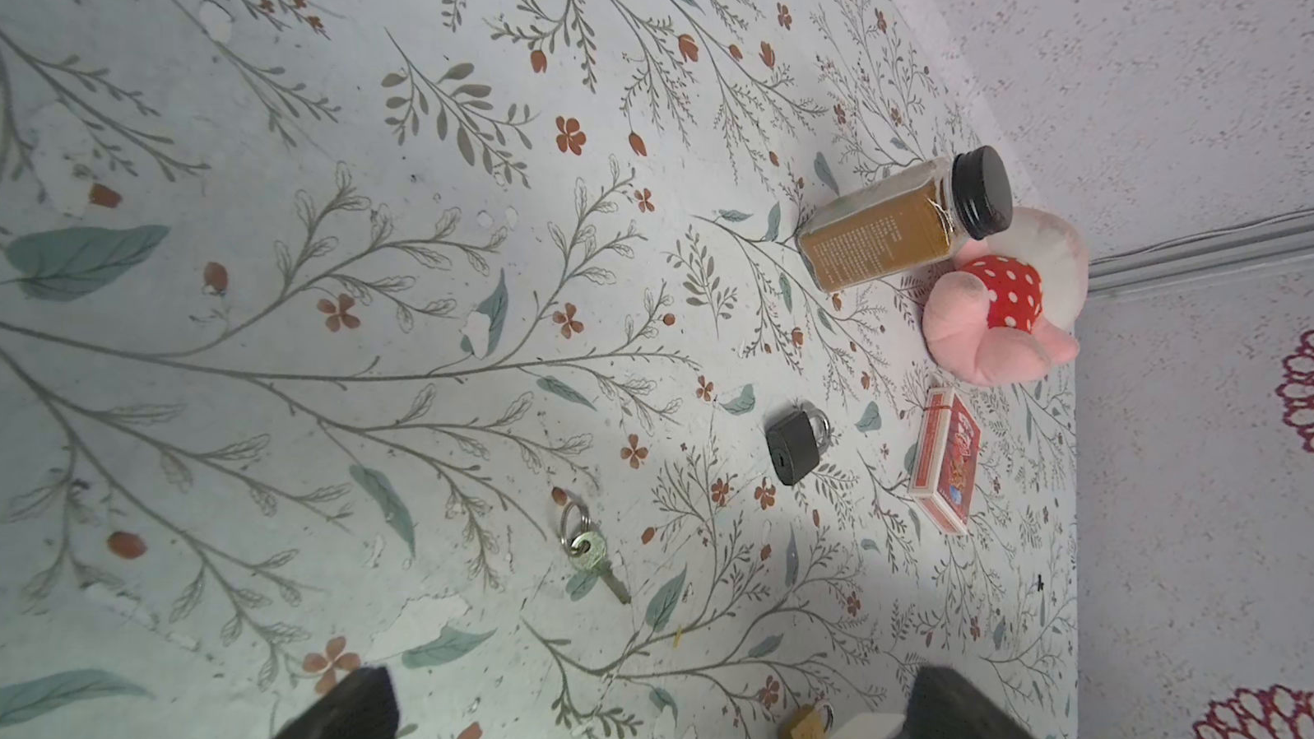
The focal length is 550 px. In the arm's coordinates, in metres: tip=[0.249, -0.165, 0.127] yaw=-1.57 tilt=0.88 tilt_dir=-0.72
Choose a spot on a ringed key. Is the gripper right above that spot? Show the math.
Ringed key: pixel (588, 552)
Going straight down, the gripper lands at: (419, 588)
Gap right in the image ≈ 0.065 m
Gap up in the image ≈ 0.006 m
Image right, in the arm's axes = (cos(yaw), sin(yaw)) = (cos(-1.57), sin(-1.57)) = (0.001, -1.000)
Image up, in the arm's axes = (-sin(yaw), cos(yaw)) = (1.000, 0.001)
Move = gap right × image right + gap up × image up = 0.065 × (0.001, -1.000) + 0.006 × (1.000, 0.001) = (0.006, -0.065) m
Target = tip + move = (0.249, -0.165) + (0.006, -0.065) = (0.255, -0.230) m
Distance to move = √(0.006² + (-0.065)²) = 0.065 m
Lined up (within 0.02 m)? 0.065 ≥ 0.02, so no
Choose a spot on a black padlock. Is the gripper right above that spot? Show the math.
Black padlock: pixel (794, 443)
Going straight down, the gripper lands at: (419, 588)
Gap right in the image ≈ 0.191 m
Gap up in the image ≈ 0.051 m
Image right, in the arm's axes = (cos(yaw), sin(yaw)) = (cos(-1.57), sin(-1.57)) = (0.001, -1.000)
Image up, in the arm's axes = (-sin(yaw), cos(yaw)) = (1.000, 0.001)
Move = gap right × image right + gap up × image up = 0.191 × (0.001, -1.000) + 0.051 × (1.000, 0.001) = (0.051, -0.191) m
Target = tip + move = (0.249, -0.165) + (0.051, -0.191) = (0.300, -0.356) m
Distance to move = √(0.051² + (-0.191)²) = 0.198 m
Lined up (within 0.02 m)? 0.198 ≥ 0.02, so no
